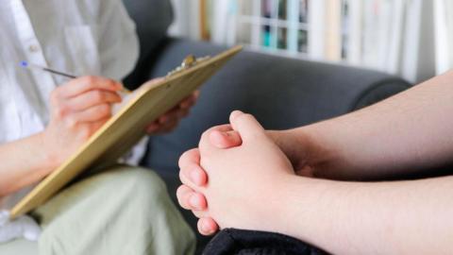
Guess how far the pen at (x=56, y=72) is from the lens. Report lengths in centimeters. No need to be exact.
116 centimeters
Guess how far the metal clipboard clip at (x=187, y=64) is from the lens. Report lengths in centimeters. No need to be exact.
117 centimeters
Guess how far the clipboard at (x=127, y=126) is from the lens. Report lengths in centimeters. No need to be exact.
112 centimeters
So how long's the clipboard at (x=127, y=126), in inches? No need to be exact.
13 inches
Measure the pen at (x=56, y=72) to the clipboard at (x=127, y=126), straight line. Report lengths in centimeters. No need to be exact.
11 centimeters
